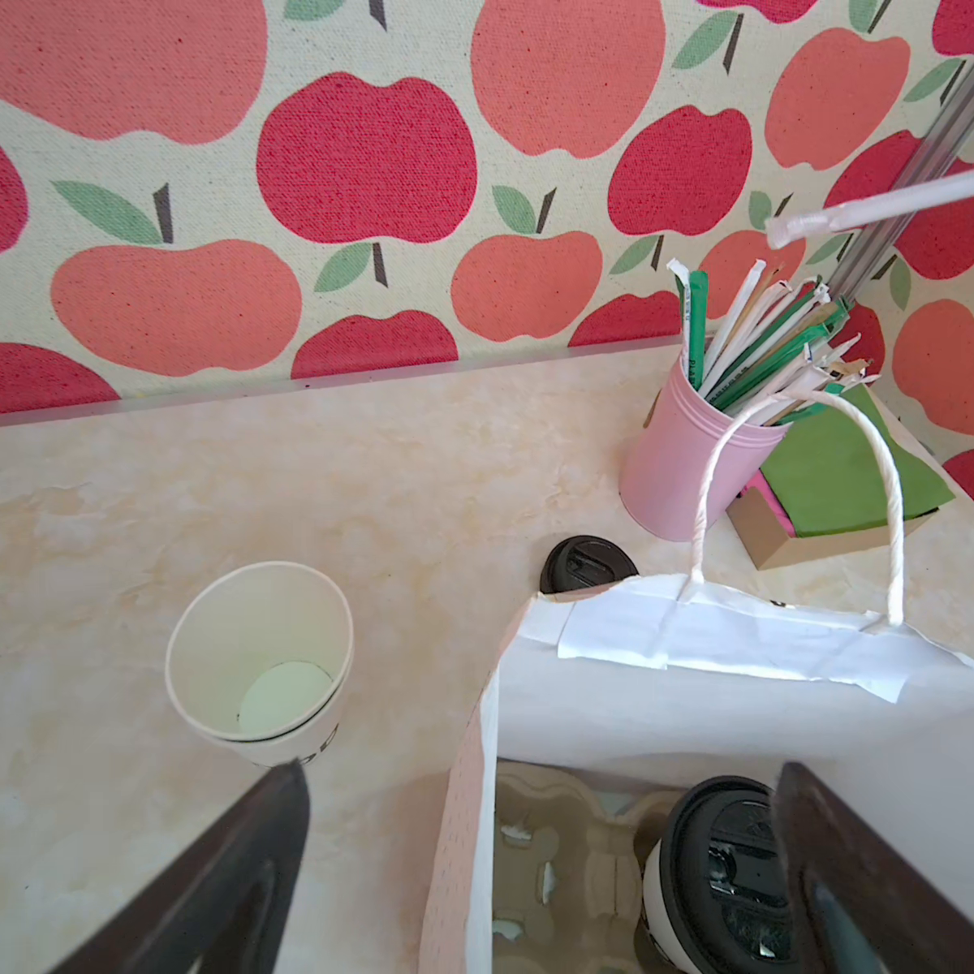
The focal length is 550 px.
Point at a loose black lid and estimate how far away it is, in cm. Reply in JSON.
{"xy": [585, 565], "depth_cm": 47.6}
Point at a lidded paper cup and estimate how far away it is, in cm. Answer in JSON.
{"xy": [716, 859], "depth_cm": 26.3}
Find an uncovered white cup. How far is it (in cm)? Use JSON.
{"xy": [260, 657], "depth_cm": 35.8}
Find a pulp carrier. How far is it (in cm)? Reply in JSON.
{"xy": [555, 859], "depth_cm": 33.7}
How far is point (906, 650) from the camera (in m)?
0.210
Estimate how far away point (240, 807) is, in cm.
8.1
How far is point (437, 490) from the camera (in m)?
0.516
